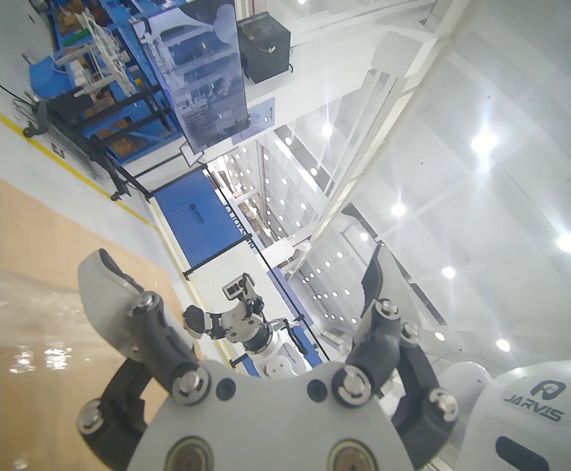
- Which one's further back, the spot at pixel [386, 79] or the spot at pixel [201, 84]? Answer in a sentence.
- It's the spot at pixel [386, 79].
- delta depth the spot at pixel [113, 216] vs the spot at pixel [164, 48]? Tell me briefly.
- About 0.47 m further away.
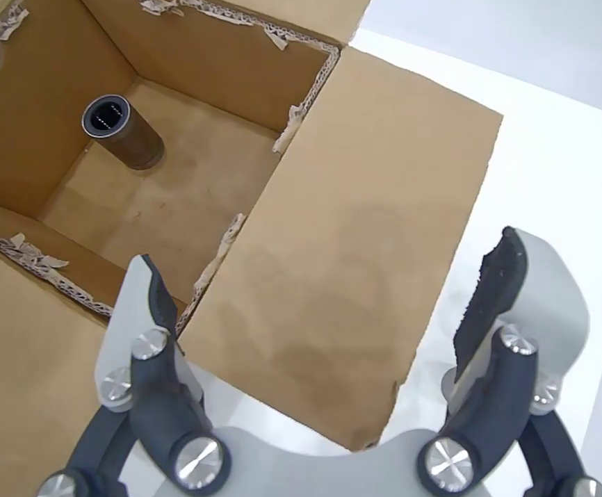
- Which one's further back, the spot at pixel [142, 2] or the spot at pixel [372, 262]? Answer in a sentence.
- It's the spot at pixel [142, 2].
- delta depth the spot at pixel [534, 28] vs the spot at pixel [556, 464]? Tell me briefly.
- About 1.03 m further away.
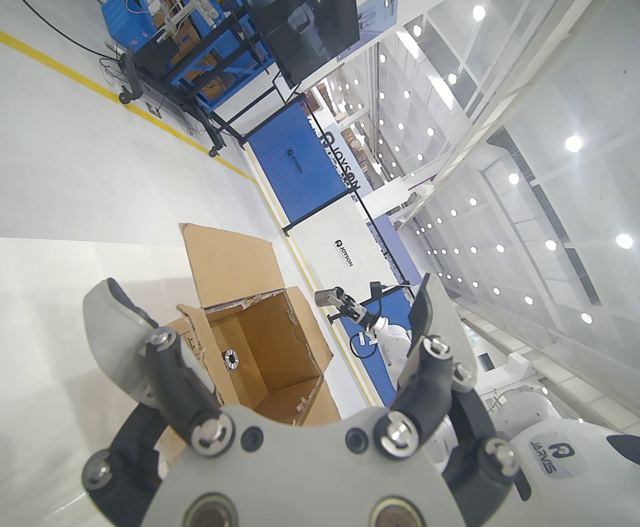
- Which one's further back, the spot at pixel [54, 349] or the spot at pixel [442, 96]? Answer in a sentence.
- It's the spot at pixel [442, 96].
- delta depth the spot at pixel [473, 205] vs the spot at pixel [70, 346]? Tell me briefly.
- About 5.79 m further away.
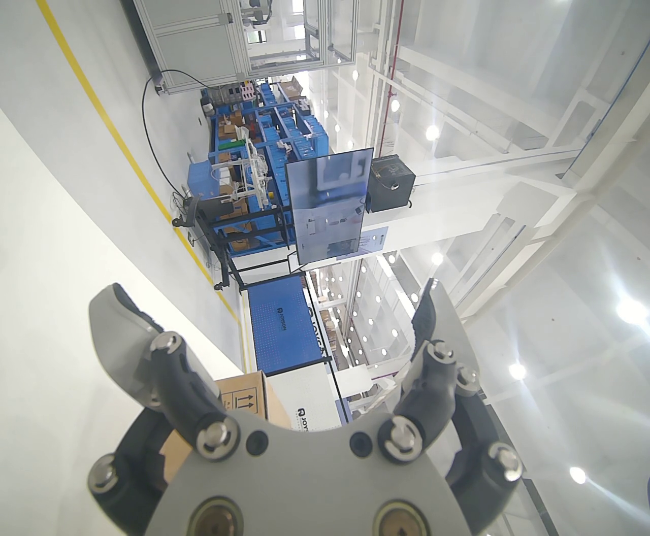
- Which one's further back, the spot at pixel [317, 254] or the spot at pixel [510, 309]? Answer in a sentence.
- It's the spot at pixel [510, 309].
- delta depth the spot at pixel [484, 329] vs the spot at pixel [375, 236]? Tell me briefly.
- About 1.21 m further away.
